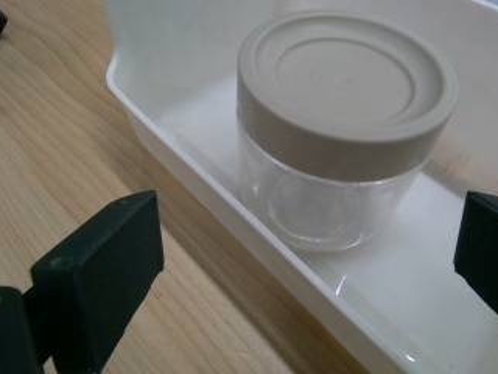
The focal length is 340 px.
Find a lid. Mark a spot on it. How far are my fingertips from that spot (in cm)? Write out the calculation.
Where the fingertips would meet: at (304, 212), depth ≈ 11.2 cm
Lid: at (347, 83), depth ≈ 12.0 cm
Forward = object depth - fingertip depth = 12.0 - 11.2 = 0.8 cm
Right of the fingertips ≈ 1.6 cm
Down from the fingertips ≈ -4.5 cm
Straight-line distance = √(forward² + right² + down²) = √(0.8² + 1.6² + (-4.5)²) = 4.8 cm
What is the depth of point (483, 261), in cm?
8.2
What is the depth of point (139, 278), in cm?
7.9
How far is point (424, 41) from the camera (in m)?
0.130
